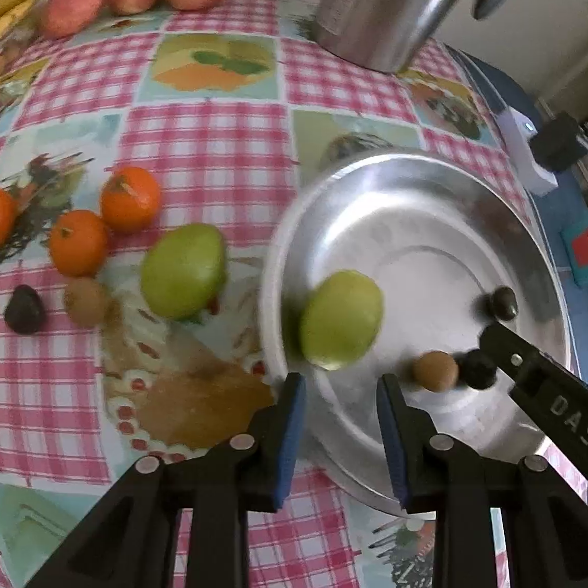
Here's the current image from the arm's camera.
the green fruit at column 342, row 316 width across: 36 millimeters
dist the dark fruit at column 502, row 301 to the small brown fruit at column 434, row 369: 85 millimeters
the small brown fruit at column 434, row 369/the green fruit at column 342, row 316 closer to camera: the green fruit
